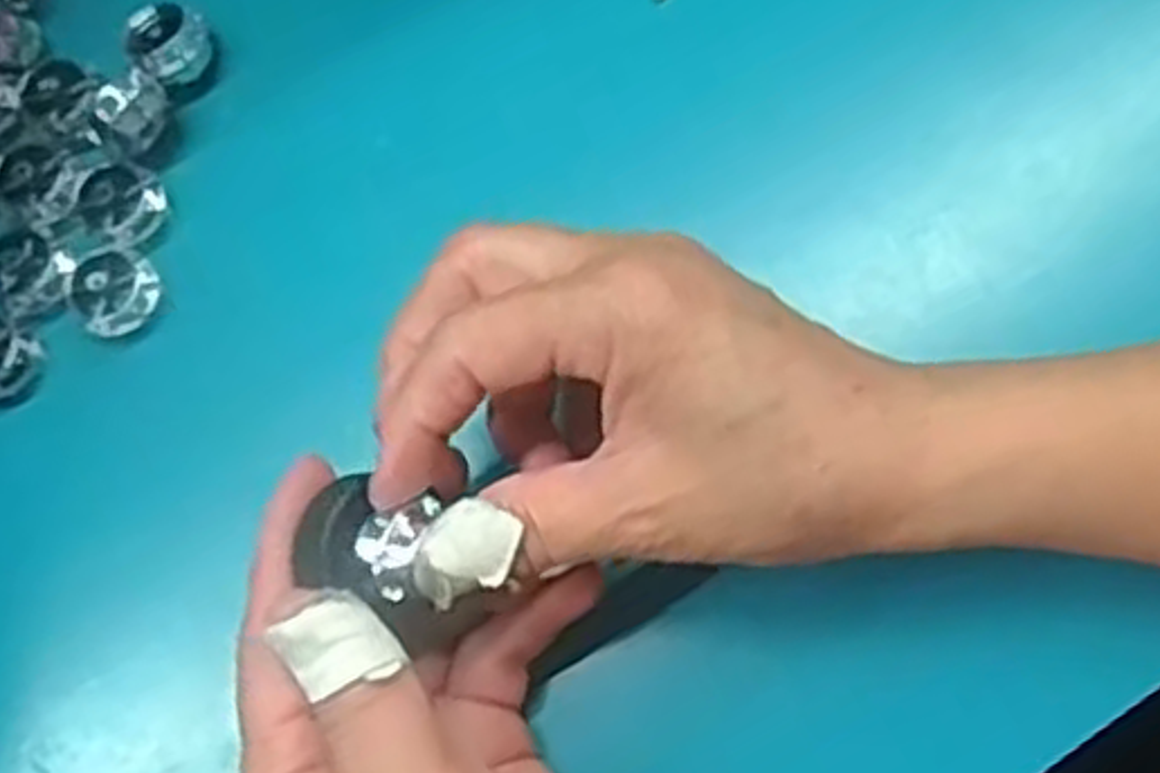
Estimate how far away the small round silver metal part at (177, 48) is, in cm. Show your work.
Endpoints: (124, 48), (220, 48)
Real size ≈ 2.8 cm
Size in the image = 220 - 124 = 96 px
Focal length ≈ 1370 px
Distance = focal length * real size / size in the image = 1370 * 2.8 / 96 = 40.0 cm
